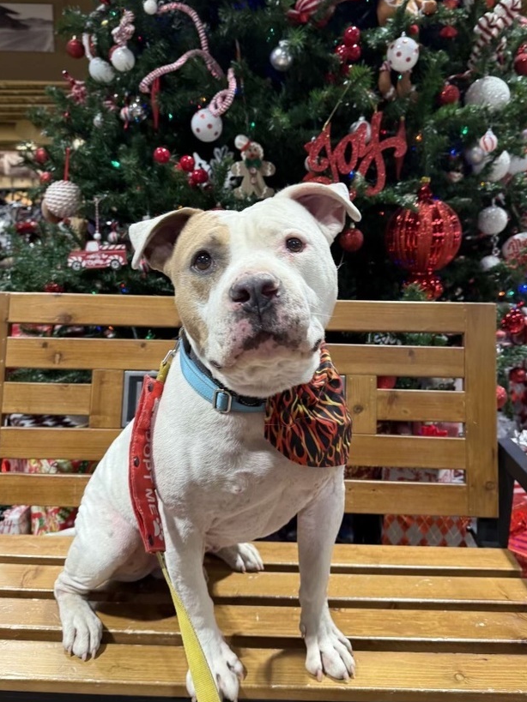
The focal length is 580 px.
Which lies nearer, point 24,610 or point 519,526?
point 24,610

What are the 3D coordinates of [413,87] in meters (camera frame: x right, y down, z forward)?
(0.49, -0.87, 1.86)

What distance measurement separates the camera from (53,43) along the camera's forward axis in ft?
20.2

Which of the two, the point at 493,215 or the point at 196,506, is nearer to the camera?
the point at 196,506

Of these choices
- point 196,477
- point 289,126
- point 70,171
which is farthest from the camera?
point 70,171

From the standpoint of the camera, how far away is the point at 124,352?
4.95 feet

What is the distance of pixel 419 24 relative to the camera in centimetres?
181

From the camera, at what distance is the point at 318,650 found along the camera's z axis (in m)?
0.99

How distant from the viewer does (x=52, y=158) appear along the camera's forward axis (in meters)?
2.29

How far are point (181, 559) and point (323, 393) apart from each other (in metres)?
0.35

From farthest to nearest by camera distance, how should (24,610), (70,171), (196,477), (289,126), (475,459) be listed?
(70,171) > (289,126) > (475,459) > (24,610) > (196,477)

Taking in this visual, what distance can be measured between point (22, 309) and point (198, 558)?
0.89 meters

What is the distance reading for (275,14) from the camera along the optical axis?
69.4 inches

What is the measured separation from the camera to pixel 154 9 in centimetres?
187

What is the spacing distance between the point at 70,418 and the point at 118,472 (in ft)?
3.80

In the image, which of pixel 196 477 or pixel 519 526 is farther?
pixel 519 526

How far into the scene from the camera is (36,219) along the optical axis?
15.0 ft

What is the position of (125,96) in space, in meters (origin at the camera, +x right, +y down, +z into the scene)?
(-0.50, -0.92, 2.07)

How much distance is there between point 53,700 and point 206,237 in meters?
0.80

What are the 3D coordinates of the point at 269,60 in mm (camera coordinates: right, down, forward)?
(22, -1000, 1955)

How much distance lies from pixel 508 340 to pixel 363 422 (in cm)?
134

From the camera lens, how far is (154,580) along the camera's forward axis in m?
1.26

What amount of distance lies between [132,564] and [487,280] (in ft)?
5.31
